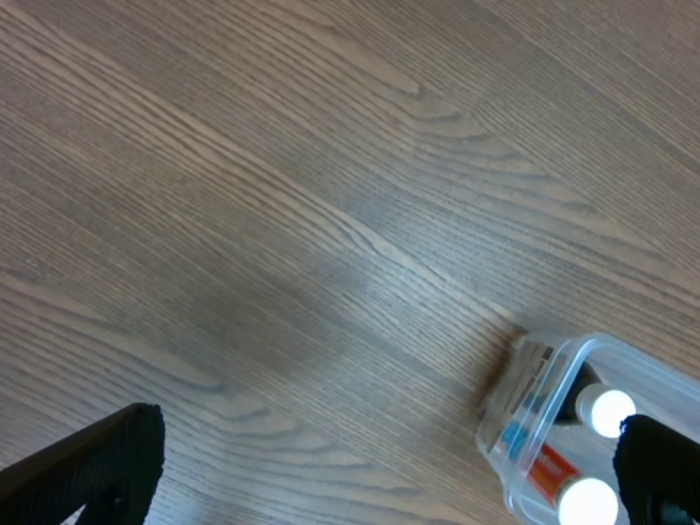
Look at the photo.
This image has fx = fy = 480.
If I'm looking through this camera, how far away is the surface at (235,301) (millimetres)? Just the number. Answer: 369
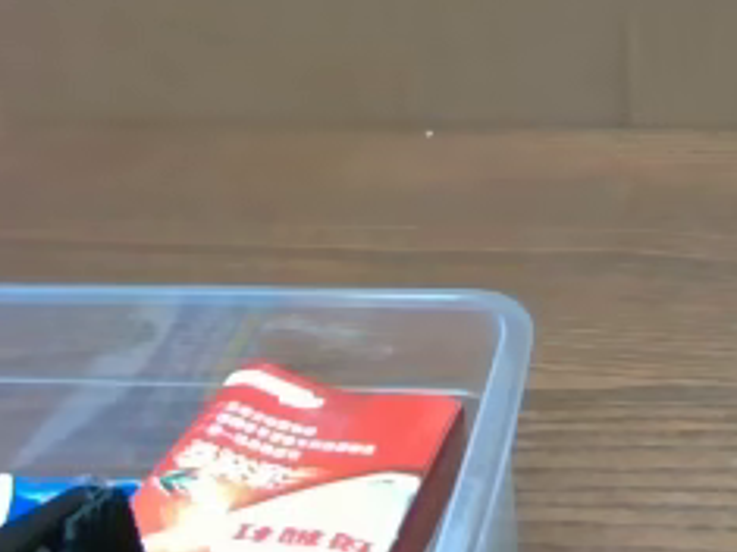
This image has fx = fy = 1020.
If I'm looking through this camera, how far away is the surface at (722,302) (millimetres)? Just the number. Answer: 445
